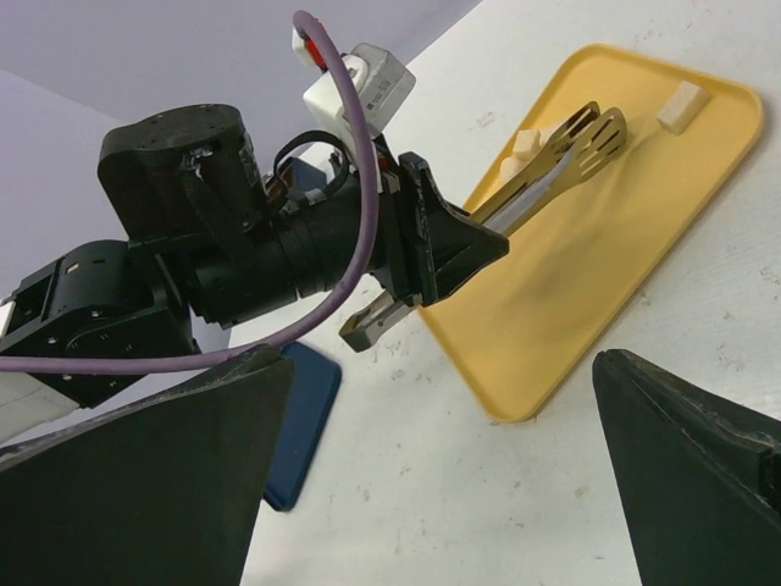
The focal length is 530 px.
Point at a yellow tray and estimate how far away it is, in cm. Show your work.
Location: (520, 324)
Edges: (452, 360), (685, 70)
Size in the image = sqrt((685 - 452)^2 + (360 - 70)^2) = 372 px
Real size: about 30.8 cm
Distance from the camera = focal length * real size / size in the image = 530 * 30.8 / 372 = 43.9 cm
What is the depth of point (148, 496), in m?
0.082
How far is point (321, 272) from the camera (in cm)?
31.1
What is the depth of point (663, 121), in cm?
39.8
